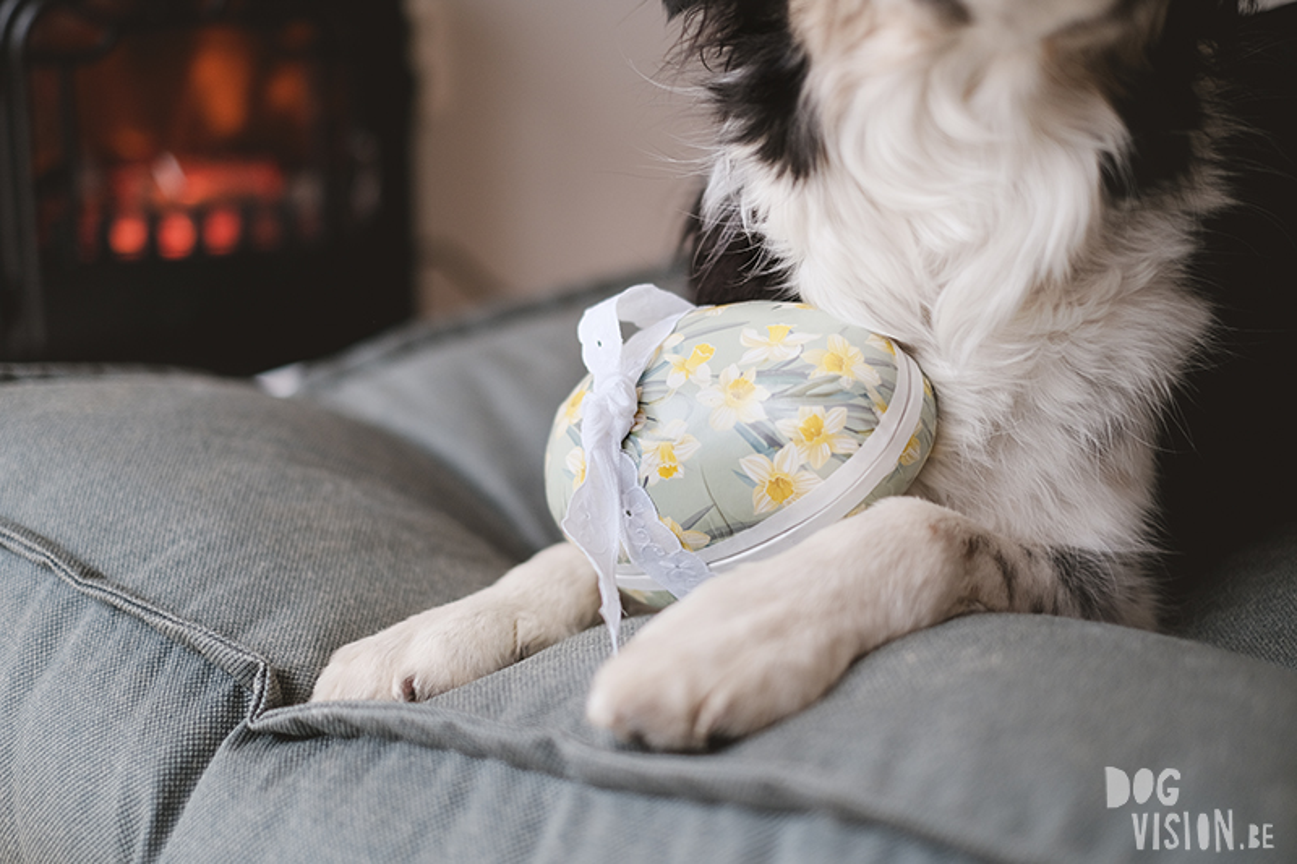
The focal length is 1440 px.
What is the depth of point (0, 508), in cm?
59.0
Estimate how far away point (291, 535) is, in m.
0.591
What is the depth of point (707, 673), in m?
0.414
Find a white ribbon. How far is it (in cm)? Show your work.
Position in the image: (608, 464)
Edge pixels: (615, 652), (621, 292)
Size in the image = √((621 - 615)² + (652 - 292)²) = 360 px
Real size ≈ 12.5 cm
Depth = focal length × real size / size in the image = 1440 × 12.5 / 360 = 50.0 cm
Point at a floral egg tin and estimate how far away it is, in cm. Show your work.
Position in the image: (759, 432)
Edge pixels: (545, 490), (931, 386)
Size in the image = √((931 - 545)² + (490 - 386)²) = 400 px
Real size ≈ 13.5 cm
Depth = focal length × real size / size in the image = 1440 × 13.5 / 400 = 48.6 cm
